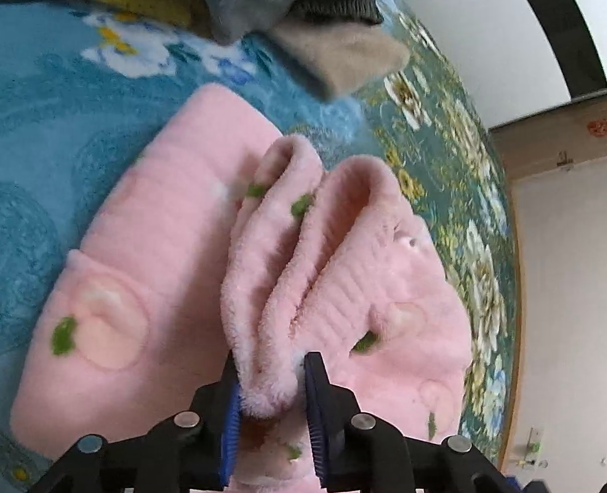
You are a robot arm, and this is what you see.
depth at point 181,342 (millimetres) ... 130
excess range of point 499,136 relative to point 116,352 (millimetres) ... 2609
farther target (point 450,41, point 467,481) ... point 450,41
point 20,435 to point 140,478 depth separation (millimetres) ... 28
